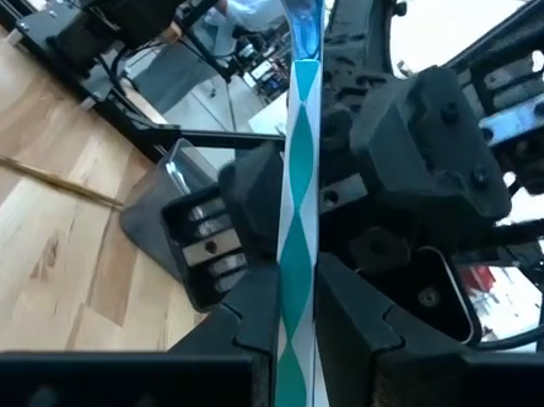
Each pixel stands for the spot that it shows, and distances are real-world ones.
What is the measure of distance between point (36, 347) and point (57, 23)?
0.46m

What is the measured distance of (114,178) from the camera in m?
0.47

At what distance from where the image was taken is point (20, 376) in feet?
0.11

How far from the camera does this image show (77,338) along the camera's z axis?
0.962 ft

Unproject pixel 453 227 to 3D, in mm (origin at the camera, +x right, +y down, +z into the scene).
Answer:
(66, 9, 147)

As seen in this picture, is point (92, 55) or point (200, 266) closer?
point (200, 266)

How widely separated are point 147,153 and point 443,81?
50.7 cm

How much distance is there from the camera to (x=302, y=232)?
9.9 cm

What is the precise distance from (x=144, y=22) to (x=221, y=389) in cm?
52.0

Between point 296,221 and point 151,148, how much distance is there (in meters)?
0.52

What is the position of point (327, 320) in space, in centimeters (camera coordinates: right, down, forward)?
(1.2, 2.5, 8.7)

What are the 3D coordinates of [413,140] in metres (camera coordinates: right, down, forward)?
(0.047, -0.021, 0.132)

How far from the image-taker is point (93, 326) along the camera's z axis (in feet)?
1.03

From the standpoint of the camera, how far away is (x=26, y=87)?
0.43 meters

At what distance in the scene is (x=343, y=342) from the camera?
3.03 inches

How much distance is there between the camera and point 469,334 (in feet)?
0.52

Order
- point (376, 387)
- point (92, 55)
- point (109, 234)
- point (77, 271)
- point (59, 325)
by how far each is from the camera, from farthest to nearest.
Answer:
point (92, 55)
point (109, 234)
point (77, 271)
point (59, 325)
point (376, 387)

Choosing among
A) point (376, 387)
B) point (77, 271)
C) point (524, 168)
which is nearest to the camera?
point (376, 387)

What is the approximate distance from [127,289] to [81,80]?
0.30 meters

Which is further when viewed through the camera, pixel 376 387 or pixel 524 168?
pixel 524 168

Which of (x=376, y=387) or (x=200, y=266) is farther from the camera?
(x=200, y=266)

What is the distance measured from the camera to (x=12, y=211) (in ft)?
1.03

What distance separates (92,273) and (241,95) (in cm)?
367.4
